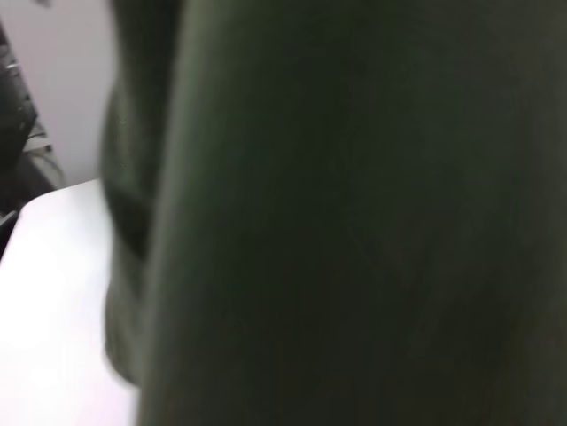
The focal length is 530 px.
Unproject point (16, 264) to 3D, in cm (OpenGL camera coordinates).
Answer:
(-24.7, -4.5, -49.2)

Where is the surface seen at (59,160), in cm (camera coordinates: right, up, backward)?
(-28.4, 6.9, -67.4)

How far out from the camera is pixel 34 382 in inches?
13.18

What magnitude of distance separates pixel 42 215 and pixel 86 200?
0.157 feet

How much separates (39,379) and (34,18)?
0.444m

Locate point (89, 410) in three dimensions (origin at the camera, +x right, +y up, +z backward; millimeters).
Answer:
(-112, -109, -303)

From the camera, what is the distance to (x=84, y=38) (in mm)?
634

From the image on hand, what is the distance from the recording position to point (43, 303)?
419mm

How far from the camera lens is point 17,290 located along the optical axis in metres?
0.448

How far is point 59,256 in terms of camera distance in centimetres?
48.7

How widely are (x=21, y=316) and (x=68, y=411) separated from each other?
0.134 m

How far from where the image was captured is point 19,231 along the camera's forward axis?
0.560 metres

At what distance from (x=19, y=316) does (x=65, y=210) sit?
0.655 ft

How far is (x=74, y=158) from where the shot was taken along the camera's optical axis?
2.230 ft

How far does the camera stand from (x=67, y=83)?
0.650 meters

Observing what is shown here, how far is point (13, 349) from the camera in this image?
37.2 centimetres
